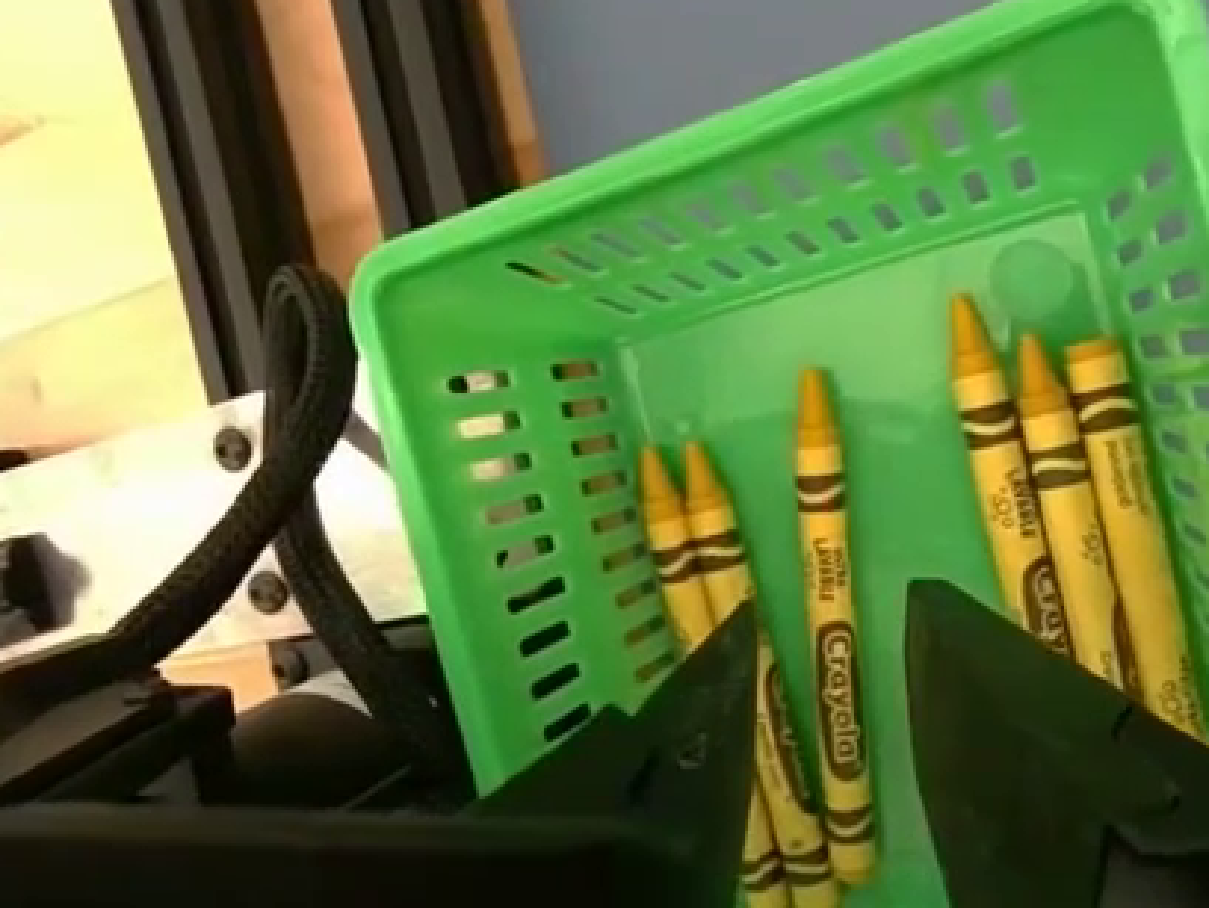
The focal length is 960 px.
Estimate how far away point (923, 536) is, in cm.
16.7
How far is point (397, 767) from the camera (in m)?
0.155
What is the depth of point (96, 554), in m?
0.214
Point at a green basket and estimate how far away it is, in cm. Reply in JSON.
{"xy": [1000, 161], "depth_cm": 13.2}
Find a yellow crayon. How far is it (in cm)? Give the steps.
Pixel: (817, 439)
Edge pixels: (811, 370), (853, 883)
Size in pixels = sqrt((853 - 811)^2 + (883 - 370)^2) = 515 px
True size ≈ 9.1 cm
Depth = focal length * true size / size in pixels = 960 * 9.1 / 515 = 17.0 cm
